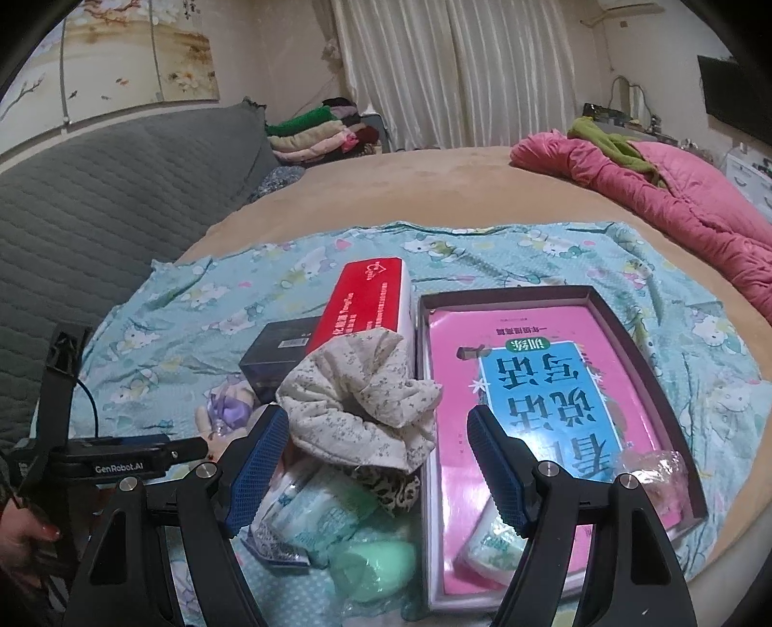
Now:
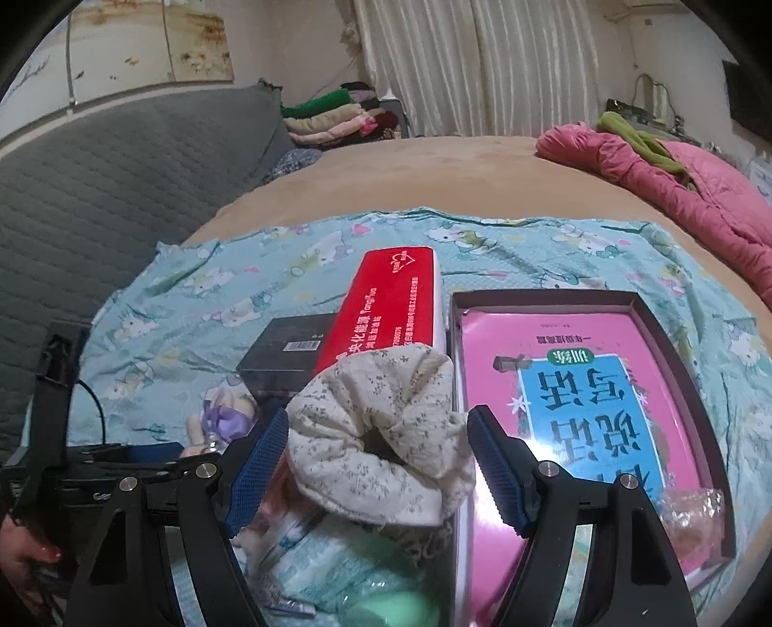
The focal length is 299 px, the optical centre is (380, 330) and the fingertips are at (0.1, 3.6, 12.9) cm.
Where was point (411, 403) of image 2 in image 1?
[377, 372]
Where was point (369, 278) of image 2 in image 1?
[348, 285]
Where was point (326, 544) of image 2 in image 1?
[316, 493]
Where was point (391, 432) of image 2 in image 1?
[362, 394]
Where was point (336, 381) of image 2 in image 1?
[320, 357]
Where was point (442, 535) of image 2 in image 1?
[411, 487]
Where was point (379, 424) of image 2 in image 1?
[353, 389]
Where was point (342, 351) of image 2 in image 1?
[326, 341]
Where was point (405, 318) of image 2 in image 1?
[375, 314]
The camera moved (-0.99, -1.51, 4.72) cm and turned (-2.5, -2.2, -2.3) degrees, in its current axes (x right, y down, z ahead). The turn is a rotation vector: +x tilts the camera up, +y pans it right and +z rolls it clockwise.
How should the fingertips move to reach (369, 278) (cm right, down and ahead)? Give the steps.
Same point in image 1: (348, 285)
Lens distortion: small
Corrected for the turn = (348, 285) rotated by (2.5, 2.2, 2.3) degrees = (361, 271)
Disparity in x = 361 - 369 = -8 px, too small to triangulate
Estimated depth: about 23.9 cm
Right of the camera = (x - centre x) * depth / focal length = (369 - 380) * 23.9 / 299 = -0.9 cm
Down from the camera = (y - centre y) * depth / focal length = (278 - 330) * 23.9 / 299 = -4.2 cm
From the fingertips = (right, down, depth) - fingertips = (-0.9, -4.2, 23.9) - (0.1, 3.6, 12.9) = (-1.0, -7.8, 11.0) cm
Between the fingers? no
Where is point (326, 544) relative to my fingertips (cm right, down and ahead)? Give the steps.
Same point in image 1: (316, 493)
Lens distortion: too large to triangulate
Estimated depth: about 11.9 cm
Right of the camera: about -2.7 cm
Down from the camera: about 10.7 cm
From the fingertips = (right, down, depth) - fingertips = (-2.7, 10.7, 11.9) - (0.1, 3.6, 12.9) = (-2.8, 7.1, -1.0) cm
Between the fingers? no
